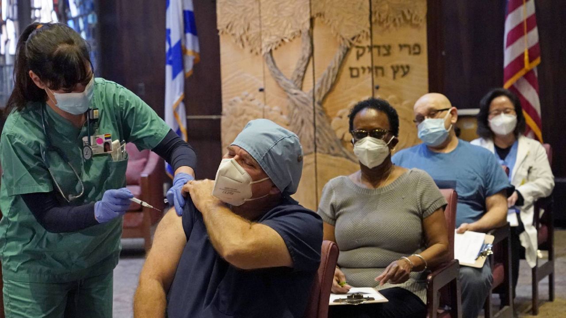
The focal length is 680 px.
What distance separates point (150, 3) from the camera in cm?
755

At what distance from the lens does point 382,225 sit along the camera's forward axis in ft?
8.69

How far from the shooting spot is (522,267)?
487 cm

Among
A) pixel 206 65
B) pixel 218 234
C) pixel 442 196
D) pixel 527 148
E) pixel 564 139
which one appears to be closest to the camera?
pixel 218 234

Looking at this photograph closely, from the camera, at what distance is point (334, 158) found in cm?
526

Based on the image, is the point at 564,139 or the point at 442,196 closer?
the point at 442,196

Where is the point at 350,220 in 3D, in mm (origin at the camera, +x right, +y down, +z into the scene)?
(269, 246, 2703)

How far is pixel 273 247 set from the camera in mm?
1675

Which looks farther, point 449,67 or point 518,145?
point 449,67

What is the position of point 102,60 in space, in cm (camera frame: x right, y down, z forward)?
(-206, -113, 773)

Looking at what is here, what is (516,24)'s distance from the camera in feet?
18.0

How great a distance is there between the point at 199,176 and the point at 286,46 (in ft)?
9.00

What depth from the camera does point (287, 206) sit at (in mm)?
1817

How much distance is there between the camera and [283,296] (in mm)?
1718

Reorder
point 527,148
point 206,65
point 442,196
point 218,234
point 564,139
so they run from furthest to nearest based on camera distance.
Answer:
point 206,65 > point 564,139 > point 527,148 > point 442,196 > point 218,234

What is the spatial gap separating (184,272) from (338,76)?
355 centimetres

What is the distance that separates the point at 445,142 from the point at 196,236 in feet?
6.72

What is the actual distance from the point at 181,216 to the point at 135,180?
4.03 metres

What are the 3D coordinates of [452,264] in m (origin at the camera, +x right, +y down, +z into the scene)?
(0.64, 0.40, 2.57)

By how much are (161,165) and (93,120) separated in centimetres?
383

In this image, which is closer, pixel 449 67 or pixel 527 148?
pixel 527 148

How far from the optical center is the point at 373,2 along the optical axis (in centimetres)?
502

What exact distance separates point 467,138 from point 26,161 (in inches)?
181
